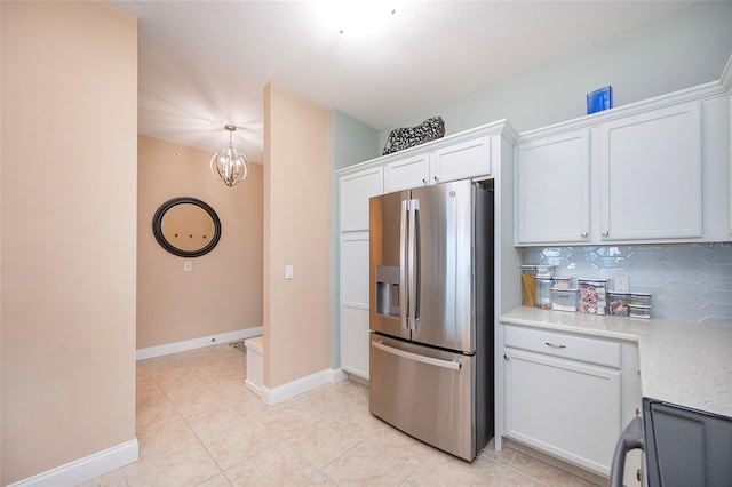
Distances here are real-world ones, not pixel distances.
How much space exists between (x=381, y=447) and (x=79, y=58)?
291cm

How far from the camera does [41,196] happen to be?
1.54 meters

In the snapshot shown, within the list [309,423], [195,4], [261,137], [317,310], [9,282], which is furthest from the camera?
[261,137]

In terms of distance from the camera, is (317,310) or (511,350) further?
(317,310)

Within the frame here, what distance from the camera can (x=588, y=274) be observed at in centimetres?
210

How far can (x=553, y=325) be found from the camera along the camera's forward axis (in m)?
1.71

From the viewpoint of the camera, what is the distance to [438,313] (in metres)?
1.93

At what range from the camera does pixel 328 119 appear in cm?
308

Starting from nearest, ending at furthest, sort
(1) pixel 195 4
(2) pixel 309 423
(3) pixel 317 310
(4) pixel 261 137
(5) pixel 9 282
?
(5) pixel 9 282
(1) pixel 195 4
(2) pixel 309 423
(3) pixel 317 310
(4) pixel 261 137

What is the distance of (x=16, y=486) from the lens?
4.82 feet

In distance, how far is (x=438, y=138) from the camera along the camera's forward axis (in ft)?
8.07

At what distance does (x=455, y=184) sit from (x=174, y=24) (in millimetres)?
2055

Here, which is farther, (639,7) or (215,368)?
(215,368)

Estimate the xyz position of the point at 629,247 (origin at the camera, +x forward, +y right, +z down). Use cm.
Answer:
(196, 172, 3)

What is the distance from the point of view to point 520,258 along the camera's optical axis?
2.30m

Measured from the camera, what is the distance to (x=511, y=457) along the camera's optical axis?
1871mm

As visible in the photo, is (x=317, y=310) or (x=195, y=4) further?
(x=317, y=310)

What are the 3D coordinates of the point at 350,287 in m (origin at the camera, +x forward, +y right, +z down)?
(2.91, -0.15, 0.43)

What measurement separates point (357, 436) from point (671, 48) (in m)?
3.24

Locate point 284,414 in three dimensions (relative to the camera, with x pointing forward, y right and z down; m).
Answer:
(2.37, -0.65, 1.35)

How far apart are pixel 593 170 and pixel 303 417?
2.66 meters

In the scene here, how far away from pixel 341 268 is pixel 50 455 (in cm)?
219

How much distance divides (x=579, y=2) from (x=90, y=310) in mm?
3308
